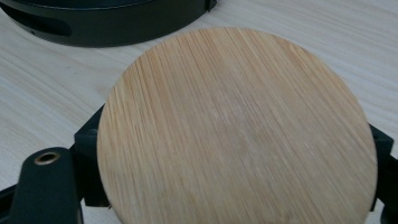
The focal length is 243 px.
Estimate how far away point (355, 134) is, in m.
0.067
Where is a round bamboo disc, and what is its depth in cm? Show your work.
Location: (236, 129)
Endpoints: (100, 126), (369, 126)
Apparent size = 369 - 100 = 269 px
Real size ~ 7.7 cm
Distance = focal length * real size / apparent size = 243 * 7.7 / 269 = 7.0 cm
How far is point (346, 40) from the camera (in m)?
0.231
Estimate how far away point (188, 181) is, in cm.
6.1
